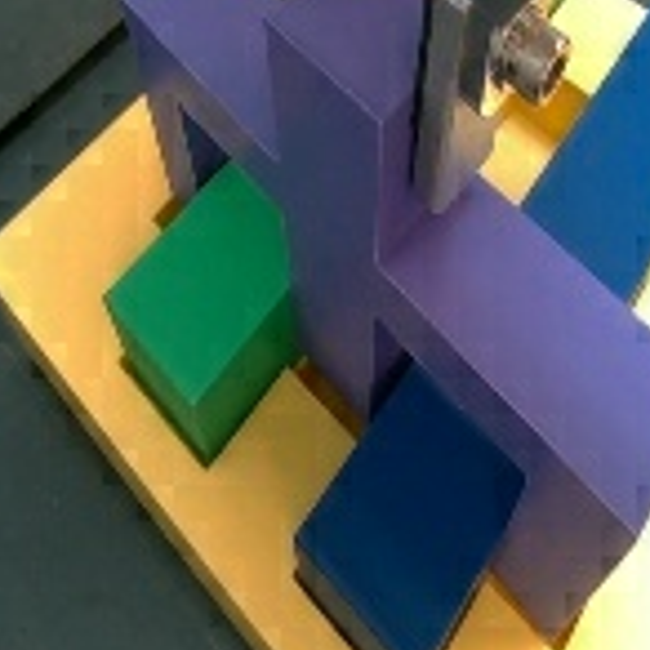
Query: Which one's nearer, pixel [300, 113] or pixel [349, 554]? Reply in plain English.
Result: Pixel [300, 113] is the nearer one.
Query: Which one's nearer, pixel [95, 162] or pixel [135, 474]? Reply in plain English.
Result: Pixel [135, 474] is the nearer one.
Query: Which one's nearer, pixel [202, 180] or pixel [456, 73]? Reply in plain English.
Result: Pixel [456, 73] is the nearer one.
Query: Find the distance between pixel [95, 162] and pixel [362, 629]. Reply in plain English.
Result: About 15.3 centimeters.
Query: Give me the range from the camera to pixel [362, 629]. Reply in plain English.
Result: It's roughly 16.6 centimeters from the lens.
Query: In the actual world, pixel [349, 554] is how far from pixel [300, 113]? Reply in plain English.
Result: They're about 7.8 centimeters apart.
